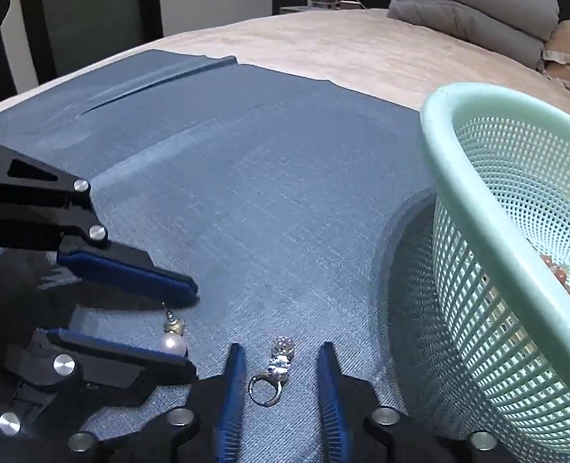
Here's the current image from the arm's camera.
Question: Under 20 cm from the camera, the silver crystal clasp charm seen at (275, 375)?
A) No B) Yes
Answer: B)

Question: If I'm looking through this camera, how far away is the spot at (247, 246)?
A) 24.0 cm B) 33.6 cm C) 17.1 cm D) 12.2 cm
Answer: C)

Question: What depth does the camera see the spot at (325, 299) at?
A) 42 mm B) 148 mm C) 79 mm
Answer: B)

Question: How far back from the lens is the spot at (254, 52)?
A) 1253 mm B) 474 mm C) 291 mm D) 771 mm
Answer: B)

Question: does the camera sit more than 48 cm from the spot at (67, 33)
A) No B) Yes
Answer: B)

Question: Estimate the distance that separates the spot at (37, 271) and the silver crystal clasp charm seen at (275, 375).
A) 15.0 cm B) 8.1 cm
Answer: A)

